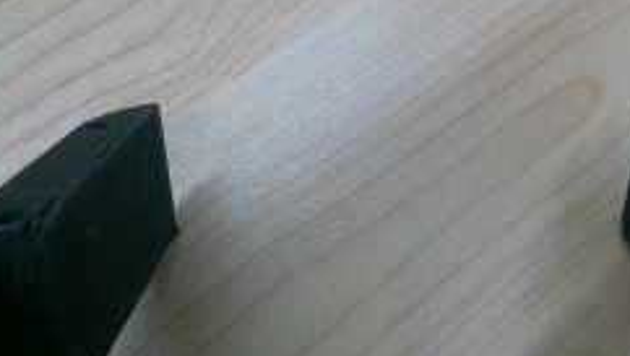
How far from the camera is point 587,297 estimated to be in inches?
3.68

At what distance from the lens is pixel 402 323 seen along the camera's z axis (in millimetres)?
94

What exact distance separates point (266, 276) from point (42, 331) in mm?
43

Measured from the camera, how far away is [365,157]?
0.347 ft

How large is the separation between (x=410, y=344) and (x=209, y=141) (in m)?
0.052

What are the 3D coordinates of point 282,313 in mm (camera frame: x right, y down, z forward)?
(-5, 23, 97)

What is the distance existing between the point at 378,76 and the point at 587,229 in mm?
49

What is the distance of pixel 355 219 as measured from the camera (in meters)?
0.102

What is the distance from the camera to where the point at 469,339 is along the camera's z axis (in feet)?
0.304

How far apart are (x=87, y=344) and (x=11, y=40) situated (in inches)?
3.15

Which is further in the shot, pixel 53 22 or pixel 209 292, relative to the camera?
pixel 53 22

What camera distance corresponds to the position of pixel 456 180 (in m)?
0.103

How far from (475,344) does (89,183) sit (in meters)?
0.064

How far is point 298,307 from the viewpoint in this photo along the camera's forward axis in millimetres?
97

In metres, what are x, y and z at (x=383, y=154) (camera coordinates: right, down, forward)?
(0.013, -0.004, 0.106)

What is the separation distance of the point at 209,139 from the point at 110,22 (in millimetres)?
36

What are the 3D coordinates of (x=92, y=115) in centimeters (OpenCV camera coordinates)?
(-4.3, -1.2, 11.3)

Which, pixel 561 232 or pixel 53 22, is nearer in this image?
pixel 561 232

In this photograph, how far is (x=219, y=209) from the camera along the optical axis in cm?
10.4

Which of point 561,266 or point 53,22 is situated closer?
point 561,266

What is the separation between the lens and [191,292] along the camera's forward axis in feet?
0.325
